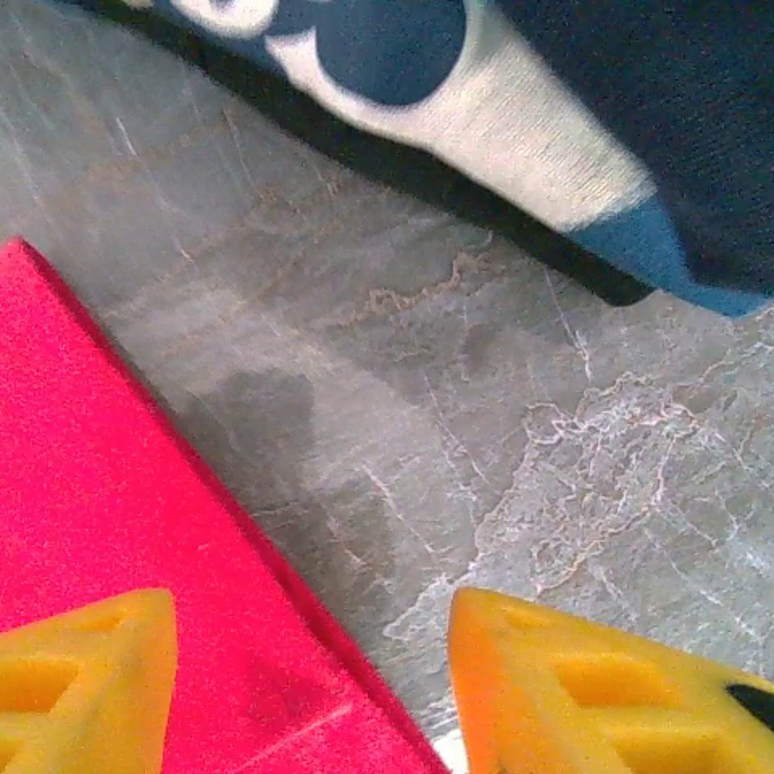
Prompt: Relative to the hand, does the navy printed t-shirt located at (692, 145) fall on the left or right?
Response: right

Prompt: How much farther forward along the gripper's pointing direction is the navy printed t-shirt located at (692, 145) than the fingertips in inches?
Response: approximately 0.6 inches

